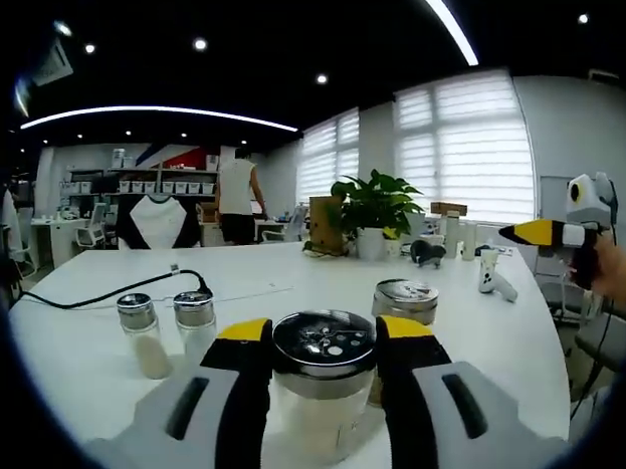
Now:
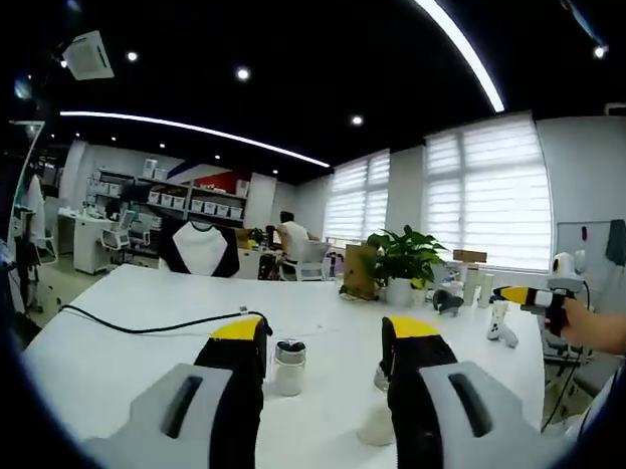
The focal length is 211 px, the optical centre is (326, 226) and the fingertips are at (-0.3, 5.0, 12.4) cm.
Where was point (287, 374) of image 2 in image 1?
[193, 339]
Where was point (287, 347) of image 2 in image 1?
[187, 300]
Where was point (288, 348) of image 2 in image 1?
[188, 302]
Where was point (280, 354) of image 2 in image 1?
[179, 312]
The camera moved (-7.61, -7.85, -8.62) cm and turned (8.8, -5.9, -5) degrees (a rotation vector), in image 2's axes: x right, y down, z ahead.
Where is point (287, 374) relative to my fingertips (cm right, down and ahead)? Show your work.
Match in image 1: (193, 339)
Lens distortion: too large to triangulate
Depth by eye: about 24.2 cm
Right of the camera: about -5.4 cm
Down from the camera: about 20.9 cm
Offset = (right, down, depth) - fingertips = (-5.4, 20.9, 24.2) - (-0.3, 5.0, 12.4) = (-5.1, 15.9, 11.8) cm
Between the fingers? no
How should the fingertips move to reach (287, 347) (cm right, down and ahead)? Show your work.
Match in image 1: (187, 300)
Lens distortion: too large to triangulate
Depth by eye: about 25.6 cm
Right of the camera: about -5.3 cm
Down from the camera: about 16.9 cm
Offset = (right, down, depth) - fingertips = (-5.3, 16.9, 25.6) - (-0.3, 5.0, 12.4) = (-5.0, 11.9, 13.2) cm
Between the fingers? no
